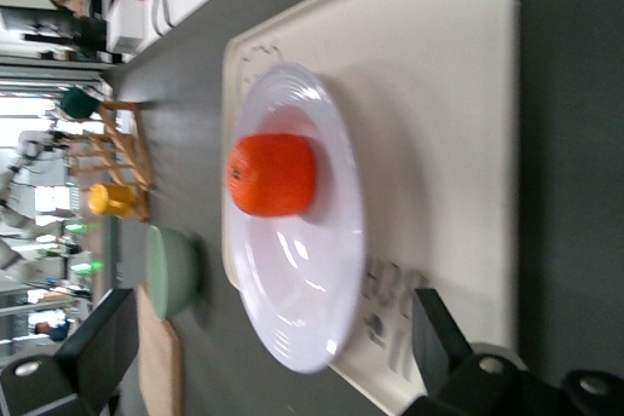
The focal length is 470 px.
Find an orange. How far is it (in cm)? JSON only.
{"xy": [270, 173], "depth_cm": 33.9}
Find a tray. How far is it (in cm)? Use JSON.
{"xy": [438, 102], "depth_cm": 25.3}
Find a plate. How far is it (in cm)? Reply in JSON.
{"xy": [317, 296], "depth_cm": 35.8}
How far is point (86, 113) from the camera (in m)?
1.118
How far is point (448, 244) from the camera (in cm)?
24.6
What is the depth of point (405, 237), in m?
0.276
